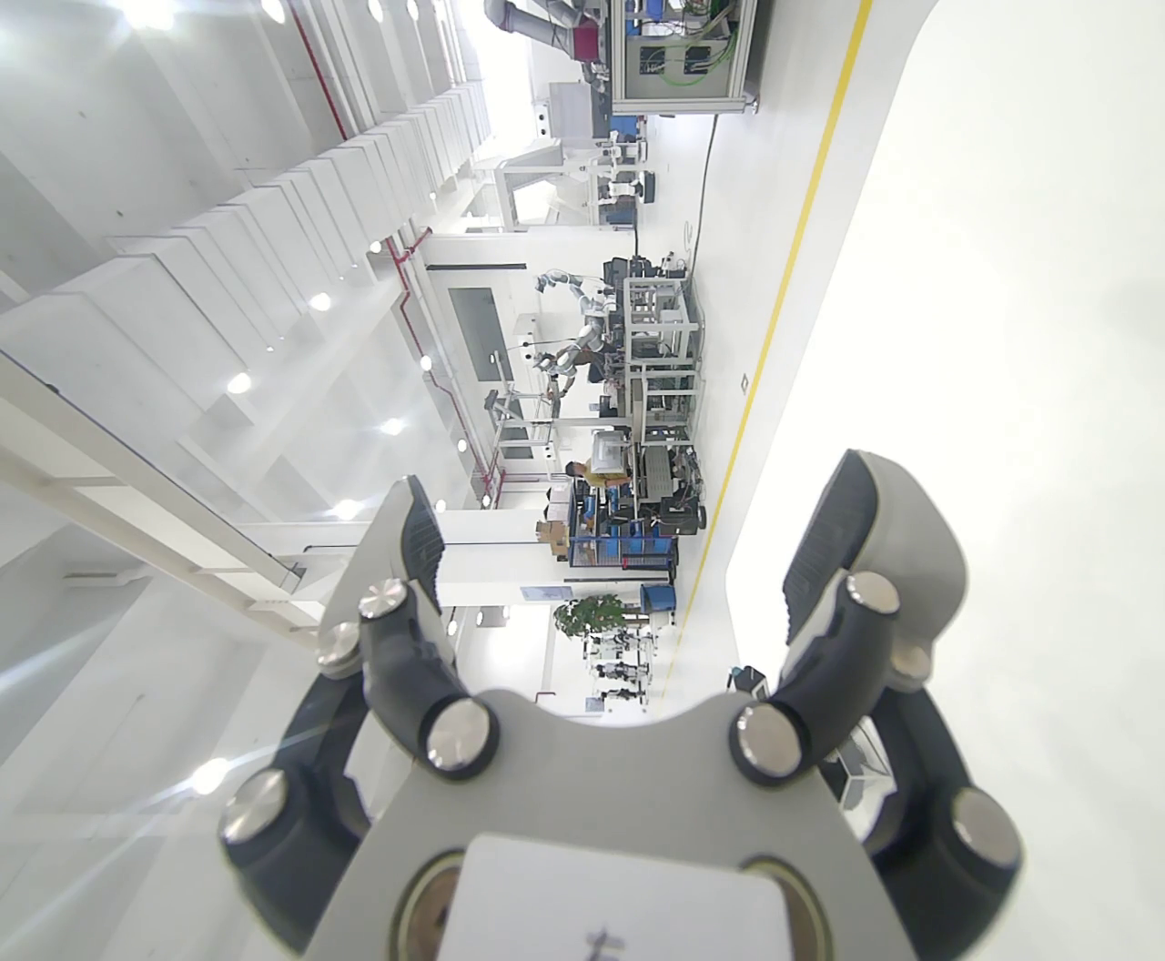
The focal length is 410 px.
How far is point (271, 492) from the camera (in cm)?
430.3
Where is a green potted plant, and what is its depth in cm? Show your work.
Pixel: (588, 615)
Opposite edges: (556, 623), (622, 607)
Size in pixels = sqrt((622 - 556)**2 + (623 - 607)**2) = 68 px
Physical size ~ 107.9 cm
Distance from the camera = focal length * physical size / size in pixels = 410 * 107.9 / 68 = 650.6 cm
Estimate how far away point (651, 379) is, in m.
4.651
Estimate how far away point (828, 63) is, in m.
1.757
